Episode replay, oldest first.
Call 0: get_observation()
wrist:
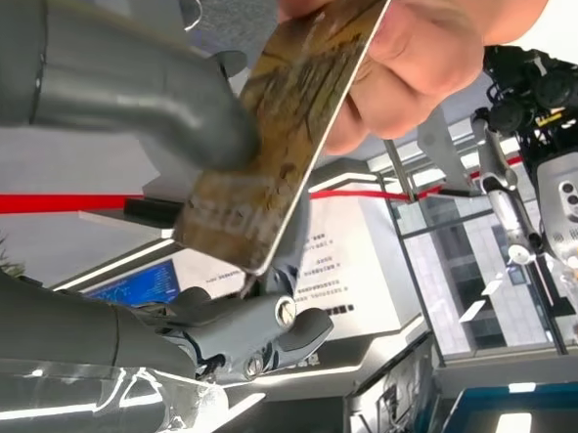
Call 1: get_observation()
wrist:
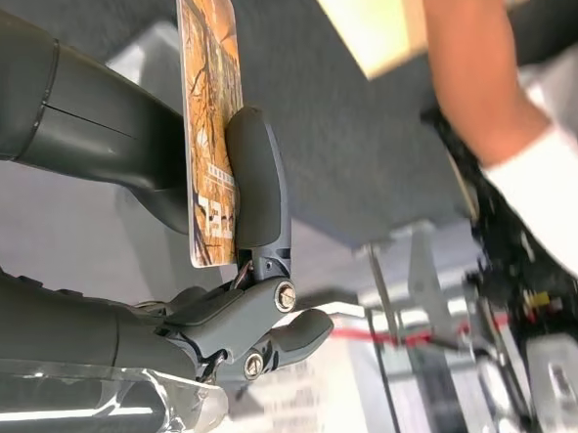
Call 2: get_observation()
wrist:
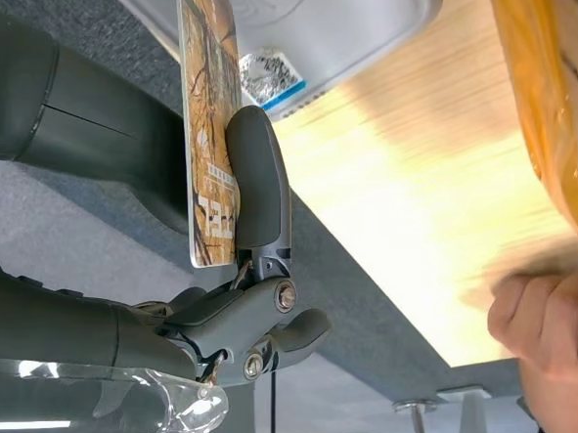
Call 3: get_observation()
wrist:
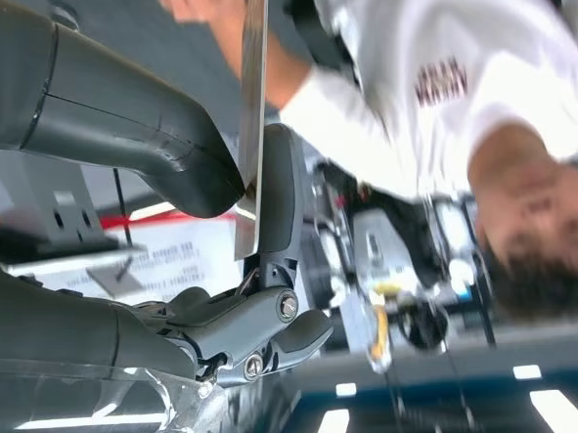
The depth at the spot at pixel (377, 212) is 5.5 feet.
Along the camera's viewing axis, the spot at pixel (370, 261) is 5.5 feet out.
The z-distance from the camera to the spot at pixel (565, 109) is 2.4 feet.
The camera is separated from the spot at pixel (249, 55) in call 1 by 4.7 feet.
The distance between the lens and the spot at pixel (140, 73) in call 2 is 3.5 feet.
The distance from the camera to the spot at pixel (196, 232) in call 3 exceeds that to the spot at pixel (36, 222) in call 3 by 12.8 feet.
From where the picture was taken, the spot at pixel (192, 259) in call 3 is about 15.8 feet away.
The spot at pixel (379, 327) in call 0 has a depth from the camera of 14.3 feet.
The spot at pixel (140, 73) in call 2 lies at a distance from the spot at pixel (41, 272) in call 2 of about 4.2 feet.
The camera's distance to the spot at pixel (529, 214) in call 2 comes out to 1.0 feet.
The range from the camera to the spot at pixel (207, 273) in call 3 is 15.6 feet.
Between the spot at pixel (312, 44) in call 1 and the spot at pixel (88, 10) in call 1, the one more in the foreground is the spot at pixel (88, 10) in call 1.
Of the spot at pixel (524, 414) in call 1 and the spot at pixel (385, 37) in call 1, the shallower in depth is the spot at pixel (385, 37) in call 1.
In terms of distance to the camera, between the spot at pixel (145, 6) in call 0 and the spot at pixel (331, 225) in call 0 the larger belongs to the spot at pixel (331, 225) in call 0.
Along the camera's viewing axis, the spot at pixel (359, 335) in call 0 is 14.6 feet out.
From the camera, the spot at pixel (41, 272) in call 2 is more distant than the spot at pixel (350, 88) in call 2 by 5.5 feet.
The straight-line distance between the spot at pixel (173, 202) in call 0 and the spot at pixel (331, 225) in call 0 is 12.8 feet.
